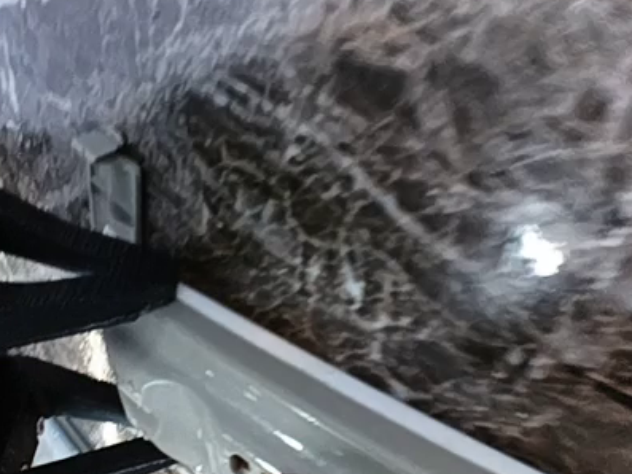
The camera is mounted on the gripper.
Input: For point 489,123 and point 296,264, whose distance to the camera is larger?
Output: point 296,264
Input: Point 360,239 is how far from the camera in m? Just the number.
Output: 0.087
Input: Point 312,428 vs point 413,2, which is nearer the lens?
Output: point 413,2
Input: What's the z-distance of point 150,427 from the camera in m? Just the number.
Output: 0.125
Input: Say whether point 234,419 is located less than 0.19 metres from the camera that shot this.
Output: Yes
